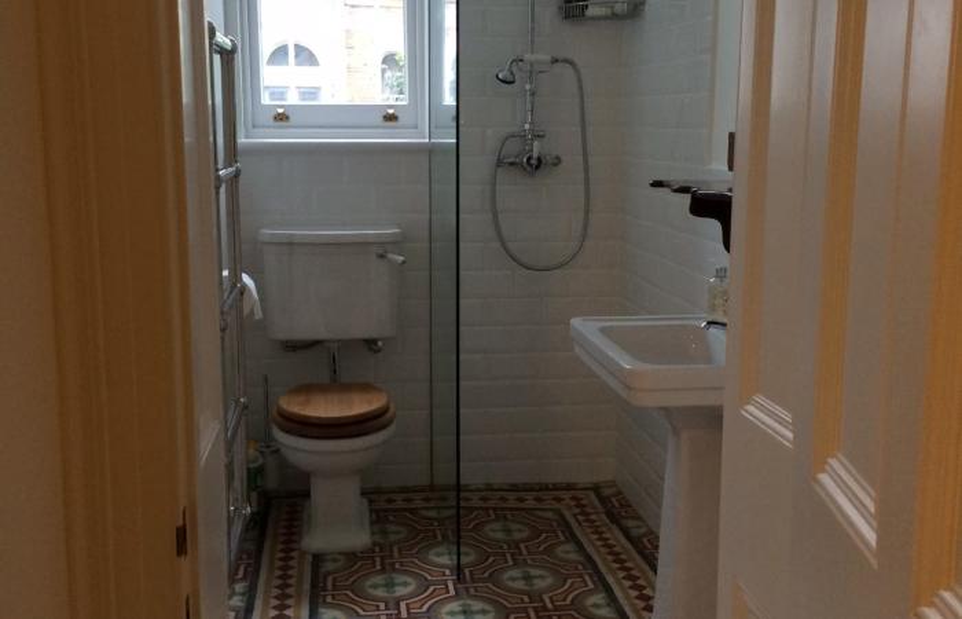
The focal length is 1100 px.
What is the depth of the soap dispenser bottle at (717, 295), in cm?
255.9
